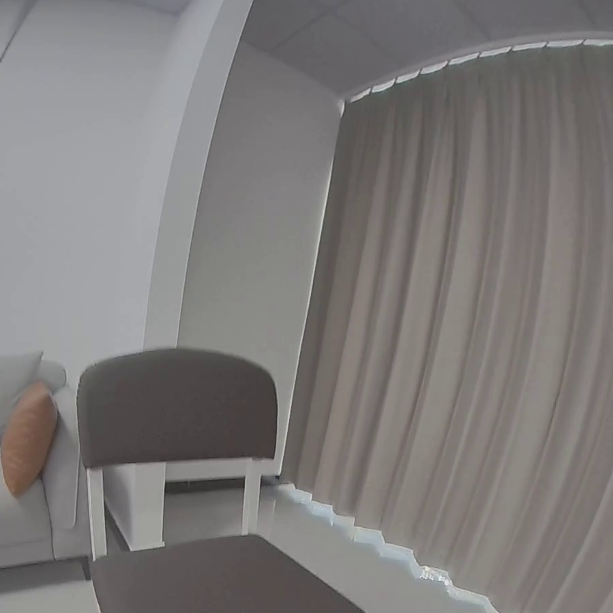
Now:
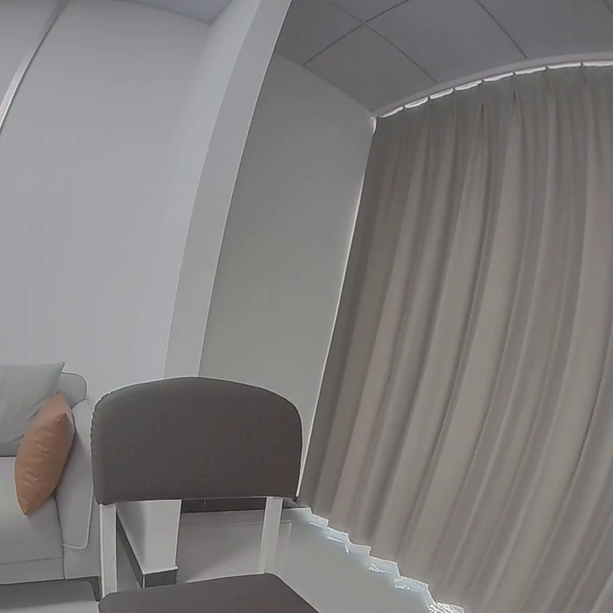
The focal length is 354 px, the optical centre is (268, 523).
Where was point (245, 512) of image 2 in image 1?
[229, 491]
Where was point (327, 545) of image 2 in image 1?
[312, 519]
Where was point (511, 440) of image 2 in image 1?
[484, 406]
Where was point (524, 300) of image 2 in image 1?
[492, 270]
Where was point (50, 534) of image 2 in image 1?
[38, 515]
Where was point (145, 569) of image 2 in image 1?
[133, 547]
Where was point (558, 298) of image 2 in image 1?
[525, 267]
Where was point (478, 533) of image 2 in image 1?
[457, 498]
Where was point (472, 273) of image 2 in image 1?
[441, 246]
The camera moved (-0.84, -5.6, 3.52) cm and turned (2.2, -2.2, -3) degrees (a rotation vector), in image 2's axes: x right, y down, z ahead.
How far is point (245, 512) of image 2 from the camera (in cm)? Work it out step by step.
In image 1: (229, 491)
Lens distortion: small
Without the rotation = (229, 491) rotated by (-2.2, 2.2, 3) degrees = (244, 503)
Disparity in y = 503 - 512 = -9 px, too small to triangulate
Depth by eye ≈ 231.0 cm
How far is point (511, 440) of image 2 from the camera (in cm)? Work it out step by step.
In image 1: (484, 406)
Lens distortion: too large to triangulate
Depth by eye ≈ 129.5 cm
